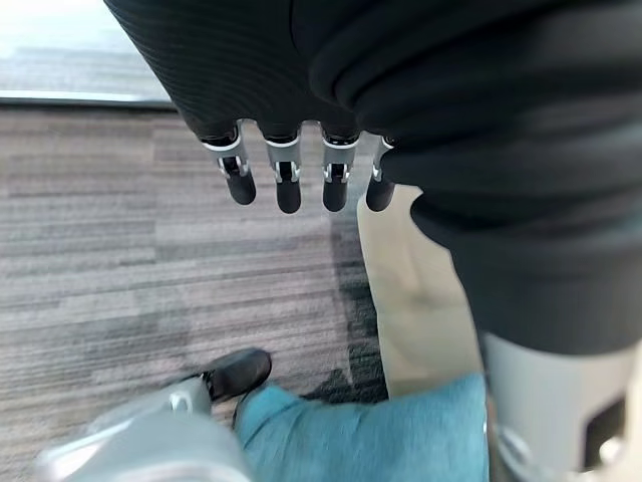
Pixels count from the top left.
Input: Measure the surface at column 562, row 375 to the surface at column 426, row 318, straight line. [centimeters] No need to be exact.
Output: 47
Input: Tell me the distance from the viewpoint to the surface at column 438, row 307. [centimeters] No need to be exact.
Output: 50
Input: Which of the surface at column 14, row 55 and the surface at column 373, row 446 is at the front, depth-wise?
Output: surface at column 373, row 446
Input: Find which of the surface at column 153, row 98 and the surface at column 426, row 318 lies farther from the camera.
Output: surface at column 153, row 98
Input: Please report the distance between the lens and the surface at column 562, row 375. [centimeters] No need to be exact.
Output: 6
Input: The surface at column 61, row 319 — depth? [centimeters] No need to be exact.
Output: 53
